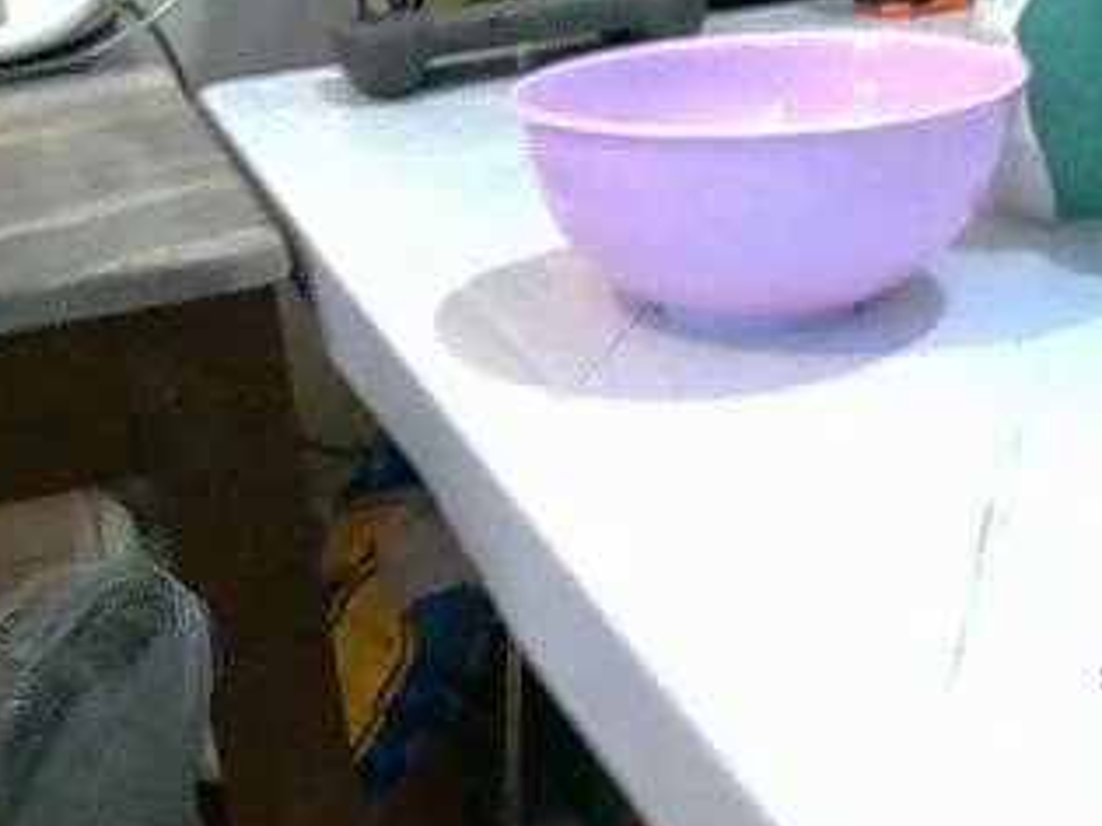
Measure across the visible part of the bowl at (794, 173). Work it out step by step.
True size ≈ 11.8 cm
Edges: (537, 173), (991, 173)
Apparent size = 991 − 537 = 454 px
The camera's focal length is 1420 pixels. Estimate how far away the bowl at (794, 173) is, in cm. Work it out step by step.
Depth = focal length × true size ÷ apparent size = 1420 × 11.8 ÷ 454 = 36.9 cm
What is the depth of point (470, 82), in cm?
75.0
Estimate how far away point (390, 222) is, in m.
0.543
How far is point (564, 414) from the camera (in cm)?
37.0
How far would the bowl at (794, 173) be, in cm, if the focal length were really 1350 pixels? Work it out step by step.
Depth = focal length × true size ÷ apparent size = 1350 × 11.8 ÷ 454 = 35.1 cm
